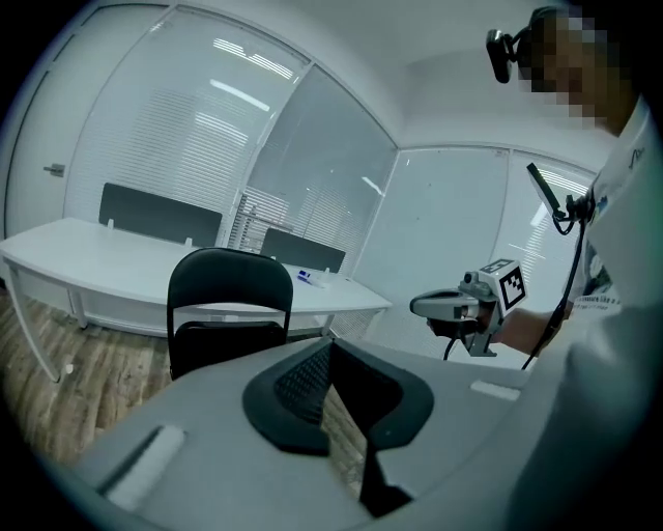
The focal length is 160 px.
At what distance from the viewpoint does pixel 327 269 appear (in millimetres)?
1467

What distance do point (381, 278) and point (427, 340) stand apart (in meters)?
0.673

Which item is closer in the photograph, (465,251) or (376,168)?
(465,251)

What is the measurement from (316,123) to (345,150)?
33.7 cm

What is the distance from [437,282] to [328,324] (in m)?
1.234

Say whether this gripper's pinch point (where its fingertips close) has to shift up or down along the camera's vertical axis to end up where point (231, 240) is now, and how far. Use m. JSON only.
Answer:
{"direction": "up", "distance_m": 0.212}

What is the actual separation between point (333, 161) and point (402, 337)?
1581 millimetres

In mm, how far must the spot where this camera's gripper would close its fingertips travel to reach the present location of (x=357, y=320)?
1595

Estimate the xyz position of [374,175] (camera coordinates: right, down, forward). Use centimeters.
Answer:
(47.0, -91.1, 146.3)

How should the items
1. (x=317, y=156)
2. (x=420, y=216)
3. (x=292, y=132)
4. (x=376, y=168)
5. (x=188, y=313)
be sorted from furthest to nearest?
(x=376, y=168)
(x=420, y=216)
(x=317, y=156)
(x=292, y=132)
(x=188, y=313)

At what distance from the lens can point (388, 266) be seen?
4.630 ft

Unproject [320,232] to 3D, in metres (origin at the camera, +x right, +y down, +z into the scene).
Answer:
(-0.072, -0.267, 1.329)

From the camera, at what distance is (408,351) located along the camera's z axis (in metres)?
1.115

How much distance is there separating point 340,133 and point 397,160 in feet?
2.579

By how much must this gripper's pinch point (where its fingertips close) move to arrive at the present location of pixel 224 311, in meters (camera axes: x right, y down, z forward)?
(-0.387, 0.120, 0.385)

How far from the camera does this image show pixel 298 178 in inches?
41.88

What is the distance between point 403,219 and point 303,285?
3.630 feet

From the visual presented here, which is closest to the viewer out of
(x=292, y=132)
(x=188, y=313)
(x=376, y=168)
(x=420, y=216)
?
(x=188, y=313)

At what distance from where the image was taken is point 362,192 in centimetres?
144.3

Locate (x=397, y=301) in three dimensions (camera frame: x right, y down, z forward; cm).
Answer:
(59.8, 32.8, 129.0)

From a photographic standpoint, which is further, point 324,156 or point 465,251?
point 324,156

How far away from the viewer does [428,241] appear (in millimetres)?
1165

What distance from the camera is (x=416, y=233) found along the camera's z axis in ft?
4.101

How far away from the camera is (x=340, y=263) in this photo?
1545 mm

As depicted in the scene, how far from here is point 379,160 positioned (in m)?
1.433

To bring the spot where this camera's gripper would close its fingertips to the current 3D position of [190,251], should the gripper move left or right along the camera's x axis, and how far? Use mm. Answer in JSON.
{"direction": "left", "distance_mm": 792}

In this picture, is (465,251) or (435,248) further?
(435,248)
